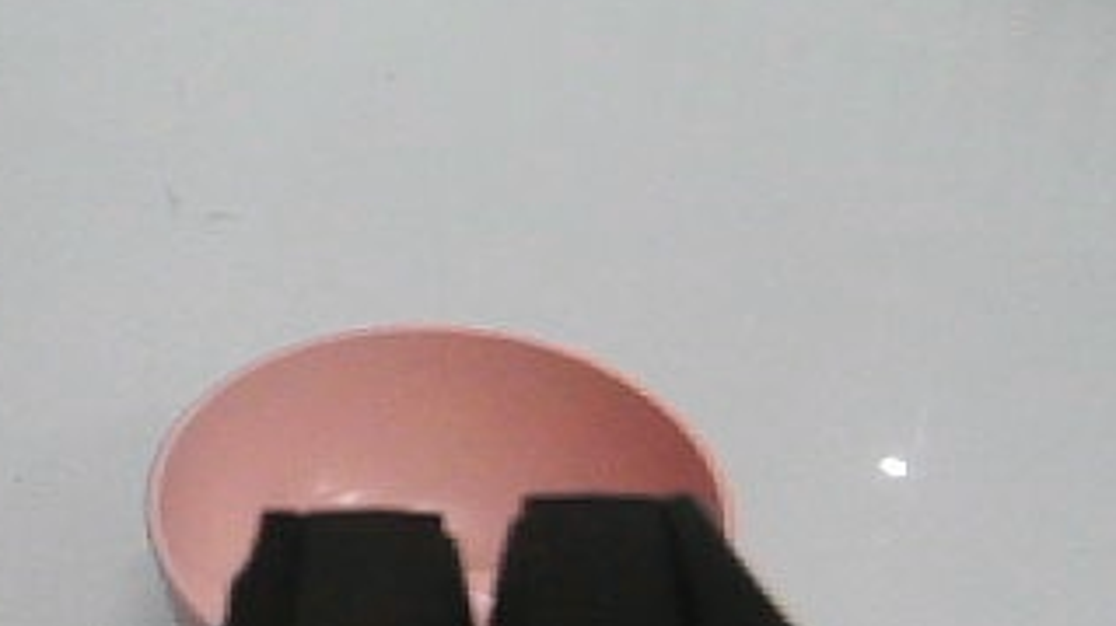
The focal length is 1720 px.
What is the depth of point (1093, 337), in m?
0.584
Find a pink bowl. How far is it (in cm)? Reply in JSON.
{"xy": [439, 421], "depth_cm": 46.2}
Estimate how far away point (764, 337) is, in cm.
57.2
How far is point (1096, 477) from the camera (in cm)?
51.6
